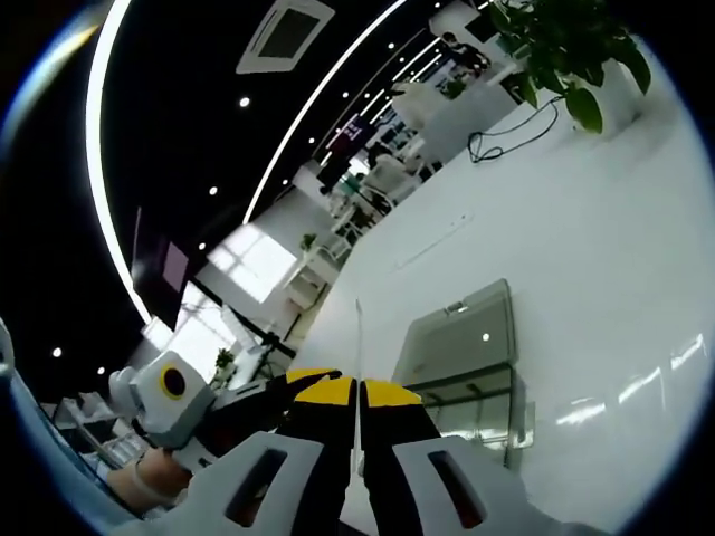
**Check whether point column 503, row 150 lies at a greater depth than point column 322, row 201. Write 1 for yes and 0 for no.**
0

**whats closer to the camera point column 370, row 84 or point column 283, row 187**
Looking at point column 370, row 84 and point column 283, row 187, what sits nearer the lens is point column 370, row 84.

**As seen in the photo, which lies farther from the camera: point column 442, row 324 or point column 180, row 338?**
Seen from the camera, of point column 442, row 324 and point column 180, row 338 the further one is point column 180, row 338.

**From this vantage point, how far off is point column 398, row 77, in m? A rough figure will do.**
Point column 398, row 77 lies at roughly 4.3 m from the camera.

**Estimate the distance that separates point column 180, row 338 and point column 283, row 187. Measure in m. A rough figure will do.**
A straight line from point column 180, row 338 to point column 283, row 187 would be 4.4 m long.

